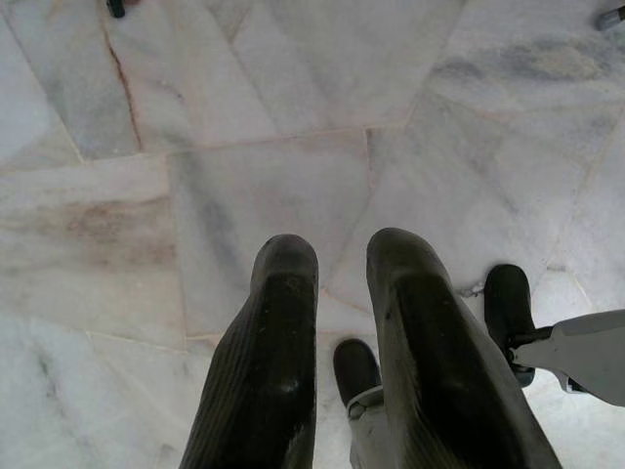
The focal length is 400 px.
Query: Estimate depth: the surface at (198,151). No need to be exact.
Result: 27 inches
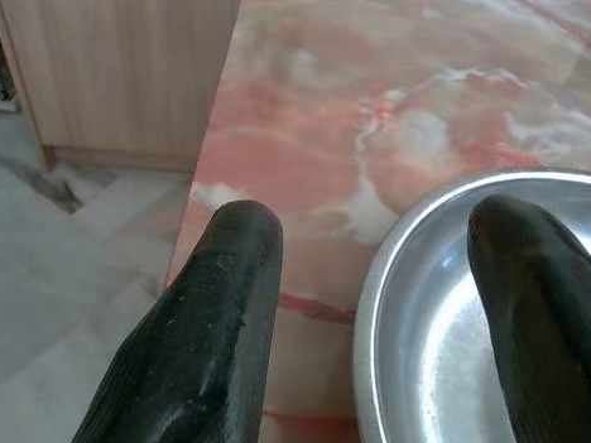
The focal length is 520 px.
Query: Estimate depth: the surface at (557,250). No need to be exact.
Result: 3 inches
